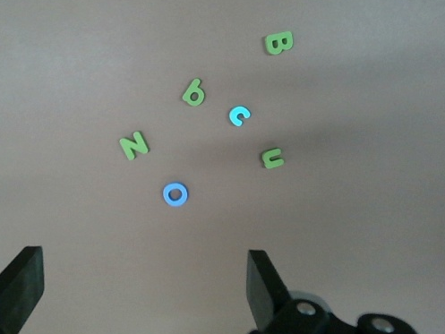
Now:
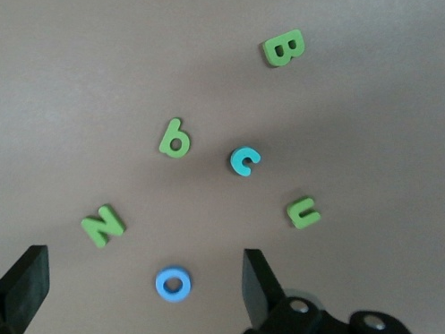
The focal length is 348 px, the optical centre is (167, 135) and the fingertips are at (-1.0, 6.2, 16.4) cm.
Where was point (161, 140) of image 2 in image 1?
[185, 92]
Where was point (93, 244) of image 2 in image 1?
[125, 156]
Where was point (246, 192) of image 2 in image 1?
[236, 137]
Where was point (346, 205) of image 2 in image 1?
[303, 158]
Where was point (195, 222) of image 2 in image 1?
[198, 152]
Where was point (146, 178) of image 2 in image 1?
[169, 117]
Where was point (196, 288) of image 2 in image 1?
[191, 200]
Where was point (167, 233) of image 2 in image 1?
[177, 157]
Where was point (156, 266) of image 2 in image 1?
[165, 179]
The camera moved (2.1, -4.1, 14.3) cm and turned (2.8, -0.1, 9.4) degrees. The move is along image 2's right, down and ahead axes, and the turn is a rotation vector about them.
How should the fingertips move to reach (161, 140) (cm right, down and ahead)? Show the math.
In image 1: (185, 92)
Lens distortion: small
With the camera's turn undone = (185, 92) rotated by (-2.8, 0.1, -9.4) degrees = (180, 107)
Parallax in y = 107 - 140 = -33 px
Pixels from centre = 107 - 135 = -28 px
Depth = (focal length · move down - pixels from centre · move ahead) / parallax = (348 · (-4.1) - (-28) · 14.3) / (-33) = (-1426.8 - (-400.4)) / (-33) = -1026.4 / (-33) = 31.1 cm
Right of the camera = (x - centre x) · depth / focal length = (161 - 167) · 31.1 / 348 = -0.5 cm
Down from the camera = (y - centre y) · depth / focal length = (140 - 135) · 31.1 / 348 = 0.4 cm
Offset = (right, down, depth) - fingertips = (-0.5, 0.4, 31.1) - (-1.0, 6.2, 16.4) = (0.5, -5.8, 14.7) cm
Is that point where the fingertips would close? no
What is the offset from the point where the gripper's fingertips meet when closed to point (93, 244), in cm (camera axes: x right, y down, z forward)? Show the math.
In image 1: (125, 156)
Lens distortion: small
With the camera's turn undone = (125, 156) rotated by (-2.8, 0.1, -9.4) degrees = (131, 180)
Parallax in y = 180 - 244 = -64 px
Pixels from centre = 180 - 135 = 45 px
Depth = (focal length · move down - pixels from centre · move ahead) / parallax = (348 · (-4.1) - 45 · 14.3) / (-64) = (-1426.8 - 643.5) / (-64) = -2070.3 / (-64) = 32.3 cm
Right of the camera = (x - centre x) · depth / focal length = (93 - 167) · 32.3 / 348 = -6.9 cm
Down from the camera = (y - centre y) · depth / focal length = (244 - 135) · 32.3 / 348 = 10.1 cm
Offset = (right, down, depth) - fingertips = (-6.9, 10.1, 32.3) - (-1.0, 6.2, 16.4) = (-5.9, 3.9, 15.9) cm
Is that point where the fingertips would close? no
